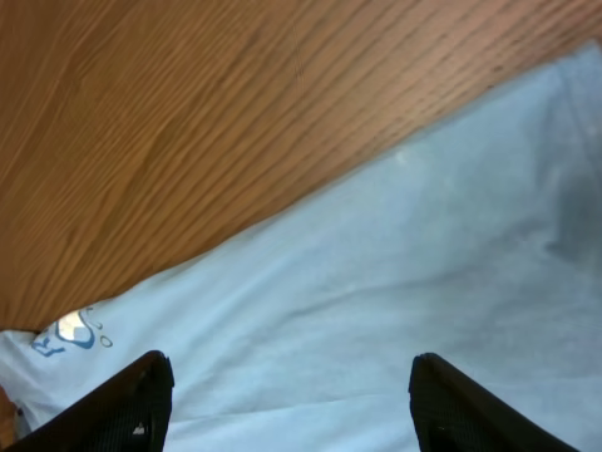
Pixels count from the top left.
Estimate the distance between the camera and the spot at pixel (575, 273).
[A] 6.6 centimetres
[B] 11.7 centimetres
[C] 20.7 centimetres
[D] 36.7 centimetres

[C]

What depth does the camera see the spot at pixel (321, 371) at?
[A] 42.9 centimetres
[B] 29.3 centimetres

[B]

How far off is the spot at pixel (265, 201) from whoever took this picture?
[A] 27.8 centimetres
[B] 13.9 centimetres
[C] 55.7 centimetres

[A]

Less than 40 centimetres from the camera: is that where the spot at pixel (542, 162) is?
[A] No
[B] Yes

[B]

Which one is less deep in the scene, the spot at pixel (556, 136) or the spot at pixel (279, 134)?
[A] the spot at pixel (279, 134)
[B] the spot at pixel (556, 136)

[B]

